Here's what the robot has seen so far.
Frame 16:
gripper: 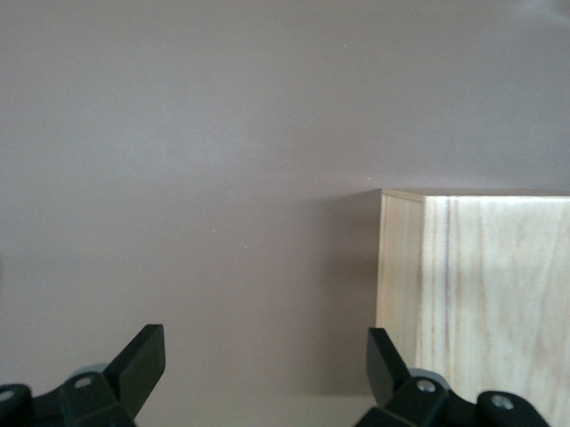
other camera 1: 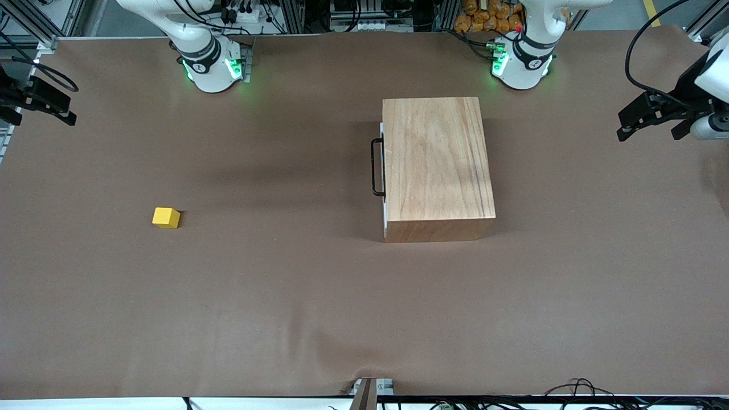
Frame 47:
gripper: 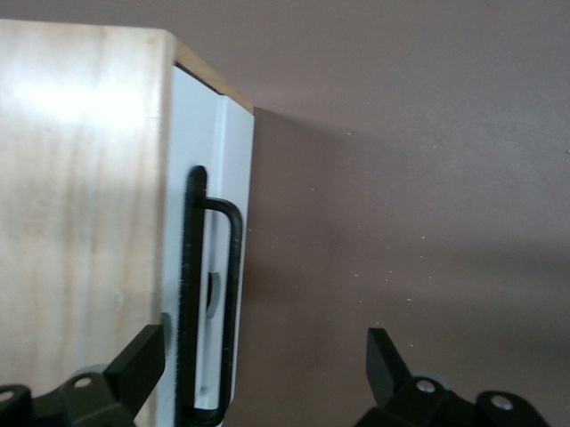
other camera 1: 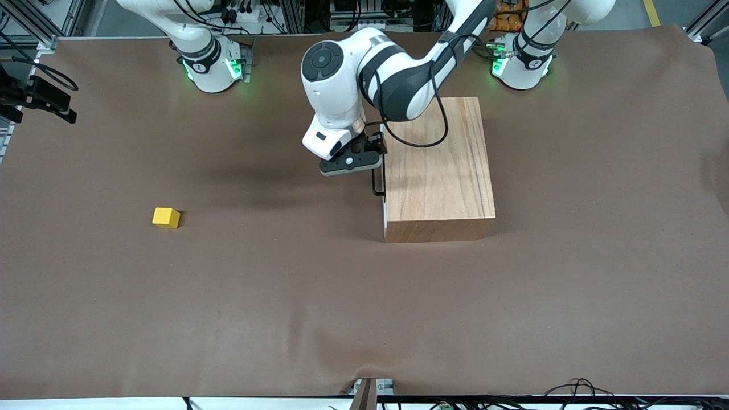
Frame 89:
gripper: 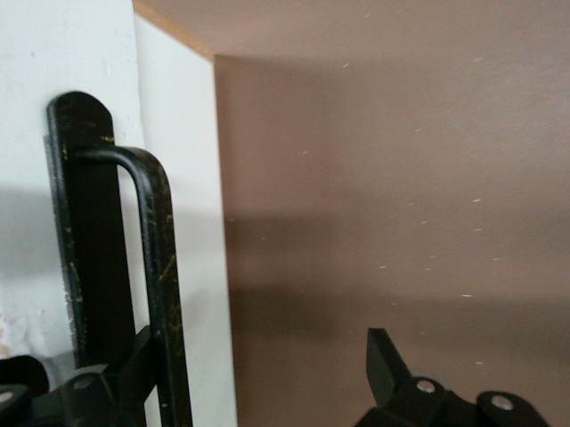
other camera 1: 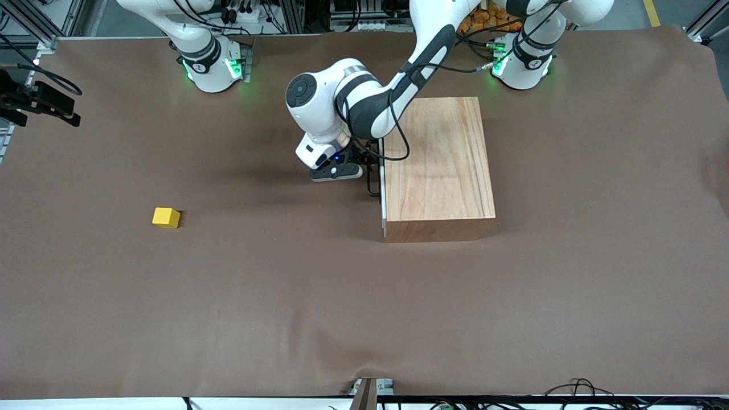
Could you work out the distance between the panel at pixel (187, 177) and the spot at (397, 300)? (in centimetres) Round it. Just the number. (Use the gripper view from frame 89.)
18
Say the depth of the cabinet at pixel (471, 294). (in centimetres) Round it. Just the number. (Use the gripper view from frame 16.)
43
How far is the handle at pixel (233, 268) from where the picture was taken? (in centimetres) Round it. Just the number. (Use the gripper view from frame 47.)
23
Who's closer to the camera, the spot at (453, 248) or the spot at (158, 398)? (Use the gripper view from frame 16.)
spot at (453, 248)
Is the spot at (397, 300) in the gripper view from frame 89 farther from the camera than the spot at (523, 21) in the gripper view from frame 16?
No.
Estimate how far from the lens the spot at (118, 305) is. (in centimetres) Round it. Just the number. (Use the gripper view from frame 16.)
66
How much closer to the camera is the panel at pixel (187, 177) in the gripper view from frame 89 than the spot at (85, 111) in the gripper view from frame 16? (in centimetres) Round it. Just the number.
38
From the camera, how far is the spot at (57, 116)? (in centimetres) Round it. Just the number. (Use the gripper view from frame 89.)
13
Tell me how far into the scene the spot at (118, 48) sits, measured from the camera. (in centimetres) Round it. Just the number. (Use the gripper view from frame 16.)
60
